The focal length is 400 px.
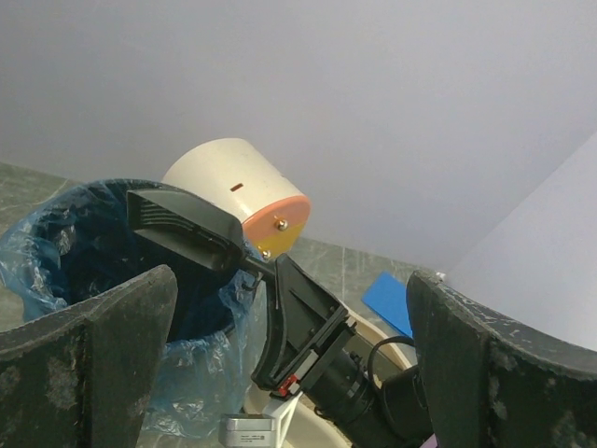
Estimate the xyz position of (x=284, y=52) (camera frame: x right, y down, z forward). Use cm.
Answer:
(-2.3, -30.2, 71.1)

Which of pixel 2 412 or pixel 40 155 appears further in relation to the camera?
pixel 40 155

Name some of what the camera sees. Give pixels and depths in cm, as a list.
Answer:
- blue liner (81, 253): 47.2 cm
- black slotted scoop (184, 225): 36.3 cm

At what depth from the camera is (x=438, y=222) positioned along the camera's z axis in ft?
3.51

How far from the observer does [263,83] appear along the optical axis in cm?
74.5

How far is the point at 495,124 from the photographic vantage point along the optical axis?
877 millimetres

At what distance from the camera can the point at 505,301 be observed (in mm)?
1033

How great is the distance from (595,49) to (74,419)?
1.02 meters

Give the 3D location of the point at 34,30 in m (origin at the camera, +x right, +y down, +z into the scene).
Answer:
(-0.415, -0.304, 0.636)

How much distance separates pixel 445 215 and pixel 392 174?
0.751ft

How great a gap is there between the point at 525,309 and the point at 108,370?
1.08 m

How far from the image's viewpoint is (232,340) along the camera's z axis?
1.327 feet

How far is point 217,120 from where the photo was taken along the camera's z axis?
78.4 centimetres

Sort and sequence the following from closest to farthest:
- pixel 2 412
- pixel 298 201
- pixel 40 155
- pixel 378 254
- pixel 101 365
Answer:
pixel 2 412
pixel 101 365
pixel 298 201
pixel 40 155
pixel 378 254

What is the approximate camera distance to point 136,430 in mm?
117

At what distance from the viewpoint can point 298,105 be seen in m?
0.78

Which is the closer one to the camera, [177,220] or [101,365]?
[101,365]

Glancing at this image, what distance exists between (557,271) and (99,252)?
3.153ft
